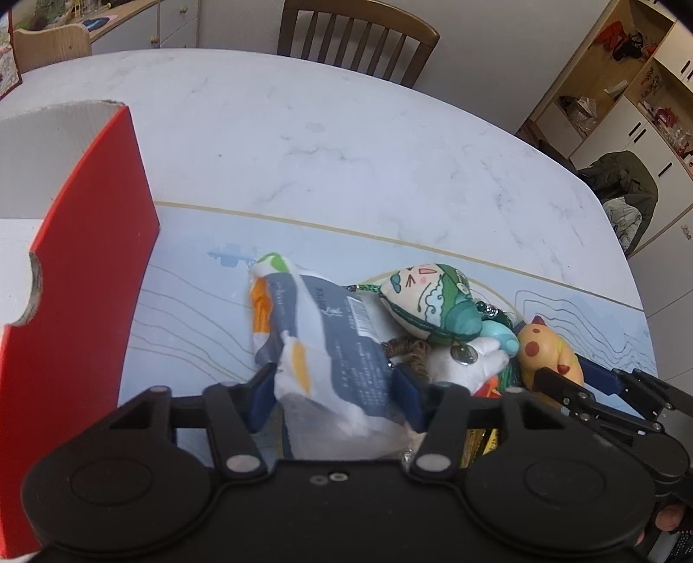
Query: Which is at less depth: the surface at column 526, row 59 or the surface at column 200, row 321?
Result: the surface at column 200, row 321
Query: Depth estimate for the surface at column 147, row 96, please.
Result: approximately 10.5 in
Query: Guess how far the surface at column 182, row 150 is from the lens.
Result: approximately 9.5 in
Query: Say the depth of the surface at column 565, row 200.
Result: approximately 15.3 in
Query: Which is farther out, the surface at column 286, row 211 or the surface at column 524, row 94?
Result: the surface at column 524, row 94
